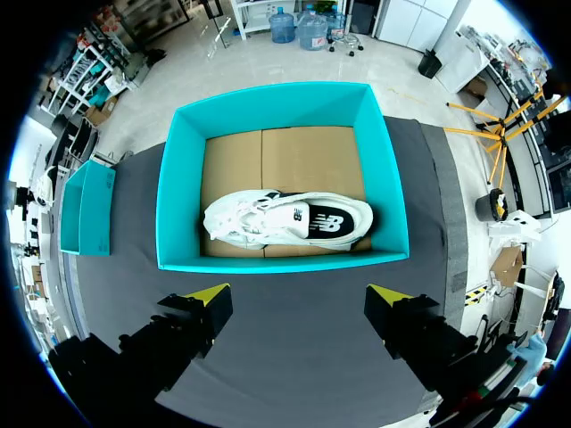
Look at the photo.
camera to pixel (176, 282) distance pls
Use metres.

About 0.357 meters

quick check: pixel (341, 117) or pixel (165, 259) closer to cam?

Pixel (165, 259)

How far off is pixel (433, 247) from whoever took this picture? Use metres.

About 0.353 meters

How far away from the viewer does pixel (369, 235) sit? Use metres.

About 0.352 meters

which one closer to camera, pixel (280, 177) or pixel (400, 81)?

Pixel (280, 177)

